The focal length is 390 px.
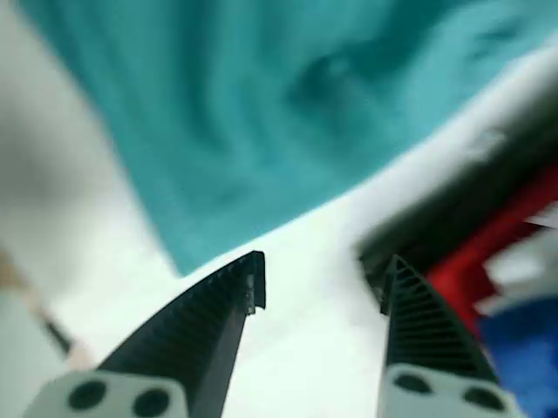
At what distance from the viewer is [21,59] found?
123 mm

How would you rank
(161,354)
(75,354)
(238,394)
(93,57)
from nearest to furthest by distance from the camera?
(161,354), (93,57), (75,354), (238,394)

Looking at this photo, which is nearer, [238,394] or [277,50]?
[277,50]

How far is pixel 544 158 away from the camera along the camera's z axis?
17.1cm

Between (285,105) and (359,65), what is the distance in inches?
1.31

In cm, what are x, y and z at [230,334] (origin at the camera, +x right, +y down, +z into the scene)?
(-1.5, 3.3, 10.5)

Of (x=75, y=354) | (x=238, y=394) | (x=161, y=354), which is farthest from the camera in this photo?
(x=238, y=394)

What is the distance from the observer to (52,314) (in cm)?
15.3

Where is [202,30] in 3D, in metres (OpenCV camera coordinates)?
(-0.029, -0.061, 0.135)

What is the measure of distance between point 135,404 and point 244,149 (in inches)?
4.03

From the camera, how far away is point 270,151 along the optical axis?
0.156m

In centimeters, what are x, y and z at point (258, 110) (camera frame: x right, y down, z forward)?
(-1.1, -3.8, 14.9)

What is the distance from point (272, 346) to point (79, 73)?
0.139 metres

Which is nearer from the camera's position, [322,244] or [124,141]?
[124,141]

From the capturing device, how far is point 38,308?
0.150 metres

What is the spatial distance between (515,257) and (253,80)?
12.2cm

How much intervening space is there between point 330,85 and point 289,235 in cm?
6.4

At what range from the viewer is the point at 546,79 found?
7.07 inches

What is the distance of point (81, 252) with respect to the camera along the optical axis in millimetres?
149

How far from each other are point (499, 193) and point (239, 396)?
0.504ft

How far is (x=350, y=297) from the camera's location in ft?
0.630

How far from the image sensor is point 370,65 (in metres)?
0.155

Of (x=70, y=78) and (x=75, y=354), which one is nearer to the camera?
(x=70, y=78)
